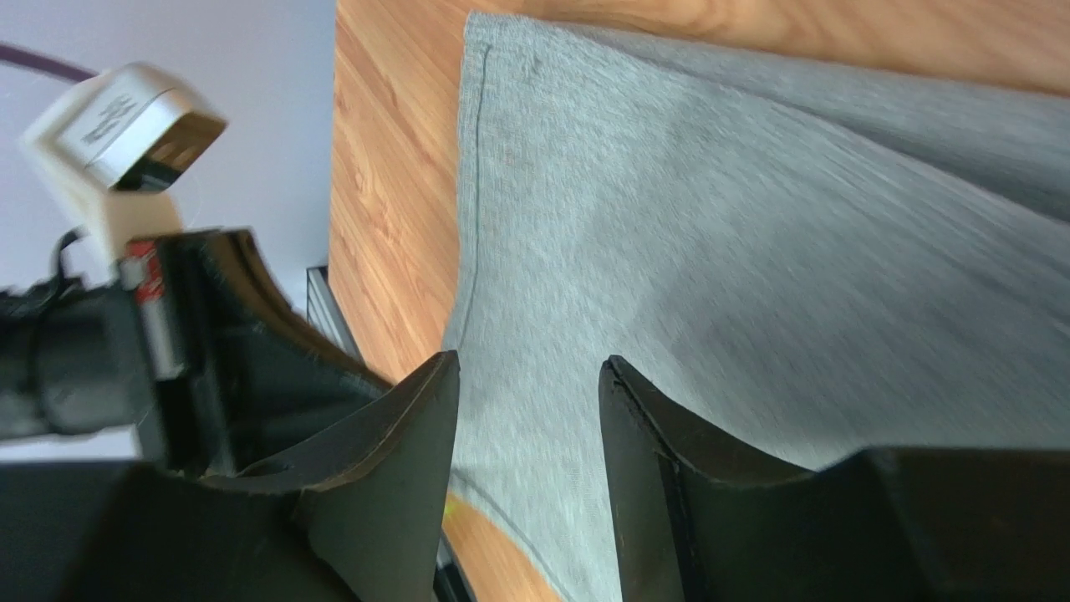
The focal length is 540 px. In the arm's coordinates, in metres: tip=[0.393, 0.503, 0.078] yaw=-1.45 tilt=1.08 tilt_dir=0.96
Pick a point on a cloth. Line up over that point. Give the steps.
Cloth: at (756, 220)
Where the gripper would land: (654, 328)
Offset right in the image ≈ 0.035 m
Offset up in the image ≈ 0.038 m
Image right, in the arm's axes = (cos(yaw), sin(yaw)) = (cos(-1.45), sin(-1.45)) = (0.121, -0.993)
Image up, in the arm's axes = (-sin(yaw), cos(yaw)) = (0.993, 0.121)
Move = offset right × image right + offset up × image up = 0.035 × (0.121, -0.993) + 0.038 × (0.993, 0.121) = (0.042, -0.030) m
New position = tip + move = (0.393, 0.503) + (0.042, -0.030) = (0.435, 0.473) m
Length of the move = √(0.042² + (-0.030)²) = 0.052 m
Lined up before the move (within 0.02 m)? 0.052 ≥ 0.02, so no
